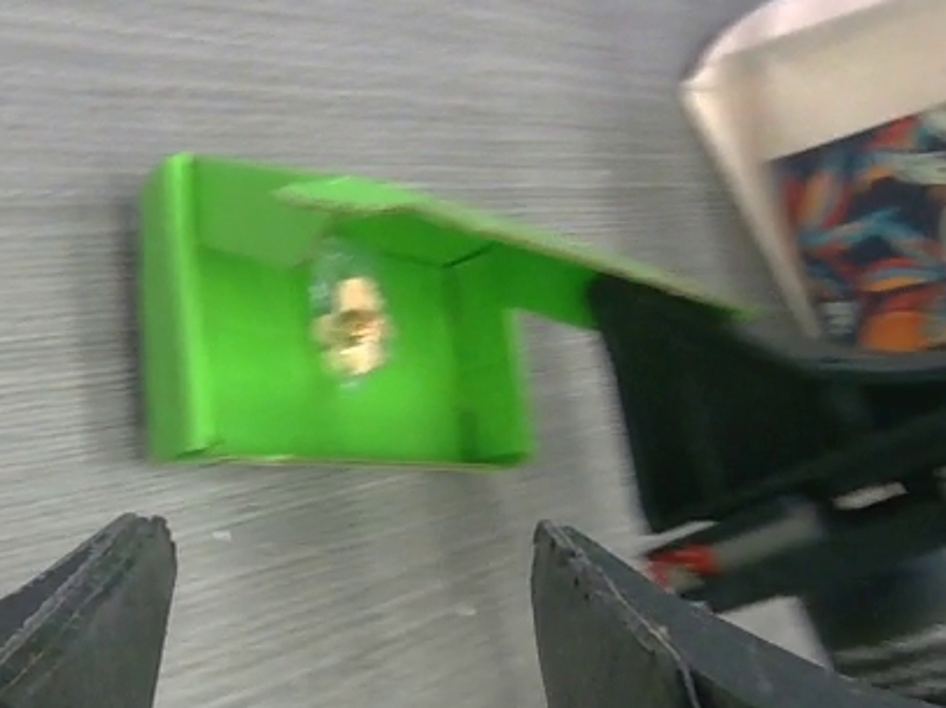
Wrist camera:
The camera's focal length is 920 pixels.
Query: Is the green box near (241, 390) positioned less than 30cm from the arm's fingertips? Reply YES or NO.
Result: YES
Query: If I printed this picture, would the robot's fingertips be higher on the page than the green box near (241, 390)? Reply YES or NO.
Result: NO
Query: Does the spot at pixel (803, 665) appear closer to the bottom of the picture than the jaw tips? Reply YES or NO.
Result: YES
